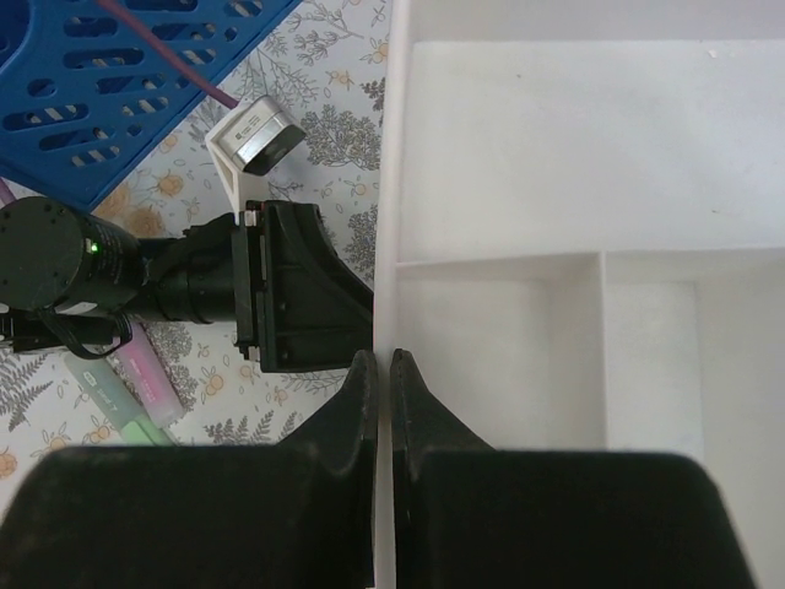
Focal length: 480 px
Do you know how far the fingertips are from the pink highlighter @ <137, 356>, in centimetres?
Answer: About 28.5 centimetres straight-line.
